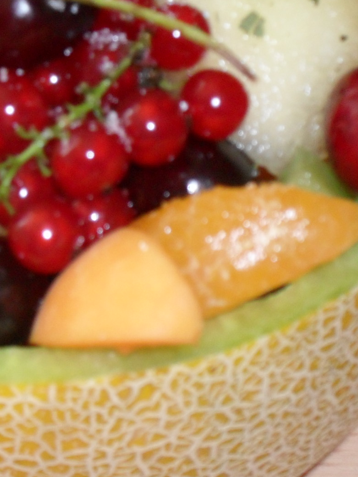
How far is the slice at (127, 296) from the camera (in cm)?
23.9
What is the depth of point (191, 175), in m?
0.243
